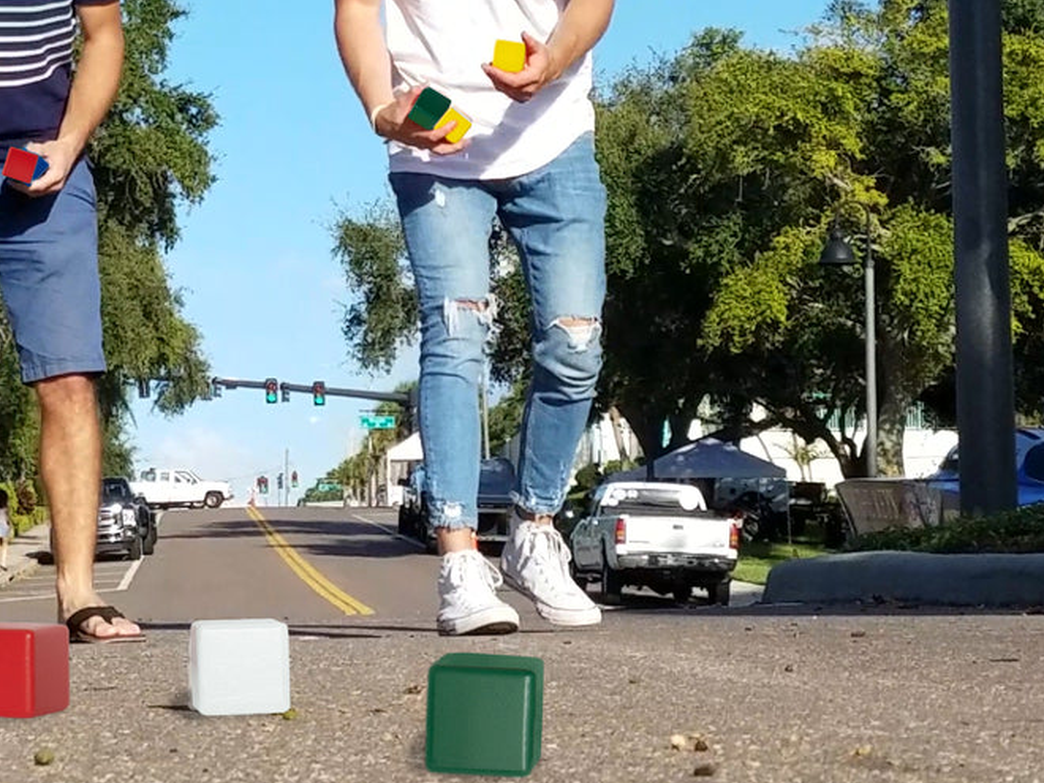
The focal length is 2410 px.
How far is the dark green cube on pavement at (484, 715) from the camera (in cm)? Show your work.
Opposite edges: (484, 653), (484, 776)
Physical size ~ 17.6 cm
Size in the image = 776 - 653 = 123 px
Distance = focal length * physical size / size in the image = 2410 * 17.6 / 123 = 344.8 cm
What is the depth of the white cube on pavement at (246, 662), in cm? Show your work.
Opposite edges: (188, 668), (290, 668)
Physical size ~ 17.9 cm
Size in the image = 290 - 188 = 102 px
Distance = focal length * physical size / size in the image = 2410 * 17.9 / 102 = 422.9 cm
